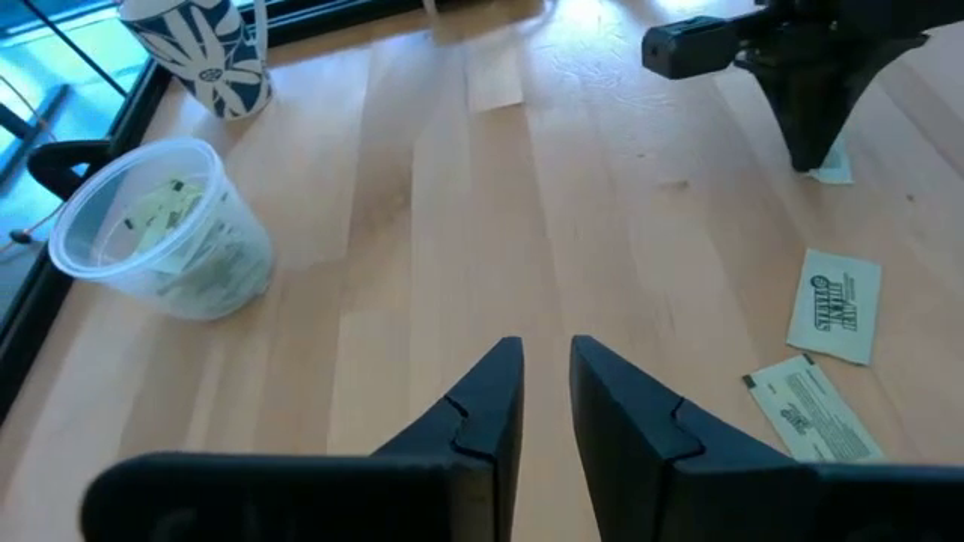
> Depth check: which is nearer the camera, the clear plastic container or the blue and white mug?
clear plastic container
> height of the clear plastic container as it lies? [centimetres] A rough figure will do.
8
